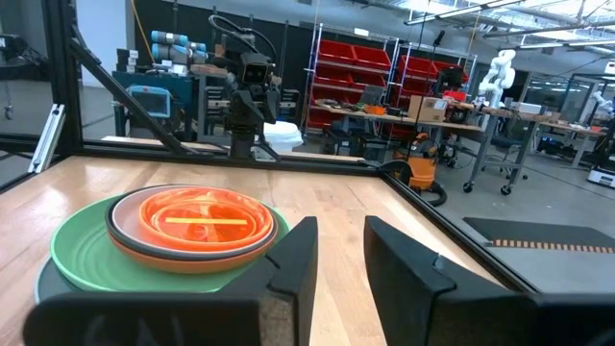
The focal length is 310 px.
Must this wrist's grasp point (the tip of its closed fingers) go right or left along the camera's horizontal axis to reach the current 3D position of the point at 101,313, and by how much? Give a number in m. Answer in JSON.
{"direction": "left", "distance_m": 0.034}

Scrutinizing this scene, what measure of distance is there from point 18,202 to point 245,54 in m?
0.42

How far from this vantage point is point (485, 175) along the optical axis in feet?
14.42

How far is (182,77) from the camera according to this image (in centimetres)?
252.5

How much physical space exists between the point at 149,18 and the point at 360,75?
2767mm

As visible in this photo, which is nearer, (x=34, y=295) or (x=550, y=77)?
(x=34, y=295)

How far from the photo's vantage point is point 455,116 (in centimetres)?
364.1

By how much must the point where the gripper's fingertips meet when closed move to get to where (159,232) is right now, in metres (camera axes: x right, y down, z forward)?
(-0.169, 0.042, 0.219)

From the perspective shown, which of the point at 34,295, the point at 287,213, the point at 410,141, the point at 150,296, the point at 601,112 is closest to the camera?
the point at 150,296

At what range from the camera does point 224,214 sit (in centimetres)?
41.3

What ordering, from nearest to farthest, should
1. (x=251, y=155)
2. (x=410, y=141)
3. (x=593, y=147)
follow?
(x=251, y=155) → (x=410, y=141) → (x=593, y=147)

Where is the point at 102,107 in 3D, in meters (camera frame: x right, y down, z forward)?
(-2.602, -0.856, 3.896)

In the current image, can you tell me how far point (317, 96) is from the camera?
425.6cm

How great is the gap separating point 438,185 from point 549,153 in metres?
4.12

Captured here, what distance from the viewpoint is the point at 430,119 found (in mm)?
3250

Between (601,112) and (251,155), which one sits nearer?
(251,155)

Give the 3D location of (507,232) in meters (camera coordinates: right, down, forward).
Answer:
(1.754, 0.502, 2.719)

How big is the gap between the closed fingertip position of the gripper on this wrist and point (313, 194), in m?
0.53

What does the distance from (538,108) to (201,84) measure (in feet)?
11.90

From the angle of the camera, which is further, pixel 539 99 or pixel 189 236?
pixel 539 99

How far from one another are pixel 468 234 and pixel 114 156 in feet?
2.37

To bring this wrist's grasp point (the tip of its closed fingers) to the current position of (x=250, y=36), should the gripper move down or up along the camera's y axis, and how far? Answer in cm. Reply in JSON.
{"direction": "up", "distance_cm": 28.9}

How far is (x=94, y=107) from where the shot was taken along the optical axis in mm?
3812

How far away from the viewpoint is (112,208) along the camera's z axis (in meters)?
0.34

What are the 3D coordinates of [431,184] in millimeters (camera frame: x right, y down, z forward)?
(1364, 100, 3434)

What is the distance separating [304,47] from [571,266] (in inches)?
152.73

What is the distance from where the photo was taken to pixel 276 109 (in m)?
0.57
